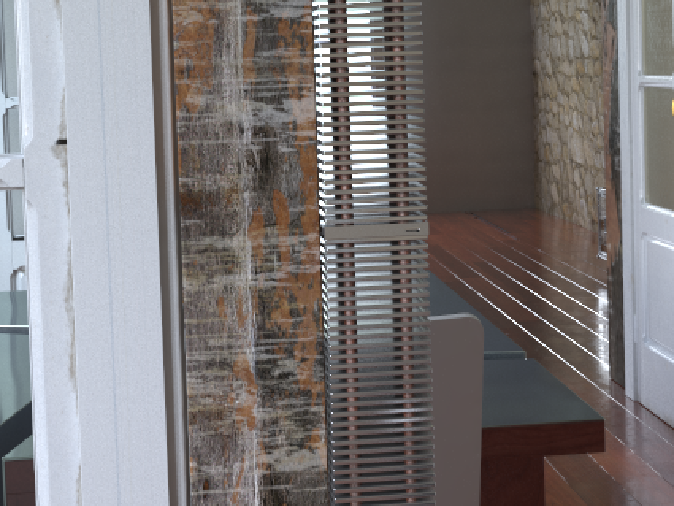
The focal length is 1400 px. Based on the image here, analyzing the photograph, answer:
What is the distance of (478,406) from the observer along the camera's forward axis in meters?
1.99

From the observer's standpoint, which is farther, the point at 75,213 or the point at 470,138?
the point at 470,138

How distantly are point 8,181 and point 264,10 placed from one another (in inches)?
13.1

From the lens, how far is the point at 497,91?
11357mm

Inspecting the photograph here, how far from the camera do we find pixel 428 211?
1143 cm

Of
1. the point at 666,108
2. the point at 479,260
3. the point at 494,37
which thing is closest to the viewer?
the point at 666,108

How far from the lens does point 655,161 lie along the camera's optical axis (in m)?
4.81

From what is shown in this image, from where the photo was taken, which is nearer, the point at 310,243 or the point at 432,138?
the point at 310,243

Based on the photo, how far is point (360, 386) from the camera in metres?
1.55

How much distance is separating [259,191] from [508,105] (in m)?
10.0

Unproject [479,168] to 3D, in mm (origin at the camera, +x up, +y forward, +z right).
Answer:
(688, 11428, 1167)

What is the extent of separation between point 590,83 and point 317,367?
846 centimetres

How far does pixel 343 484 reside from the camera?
5.18 ft

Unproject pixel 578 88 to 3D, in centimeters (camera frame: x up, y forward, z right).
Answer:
(120, 1008, 175)

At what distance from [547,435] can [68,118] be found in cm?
116

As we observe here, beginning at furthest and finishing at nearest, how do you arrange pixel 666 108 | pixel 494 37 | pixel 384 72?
pixel 494 37
pixel 666 108
pixel 384 72

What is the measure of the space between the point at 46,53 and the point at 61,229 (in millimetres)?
191

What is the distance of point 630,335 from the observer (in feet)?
16.8

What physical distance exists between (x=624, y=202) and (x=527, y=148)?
21.0 feet

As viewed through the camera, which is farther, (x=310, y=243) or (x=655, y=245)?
(x=655, y=245)

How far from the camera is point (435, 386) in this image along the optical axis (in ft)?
6.45

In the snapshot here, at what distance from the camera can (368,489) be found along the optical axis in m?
1.57

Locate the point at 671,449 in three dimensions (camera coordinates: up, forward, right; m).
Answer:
(-0.62, 4.52, 1.07)
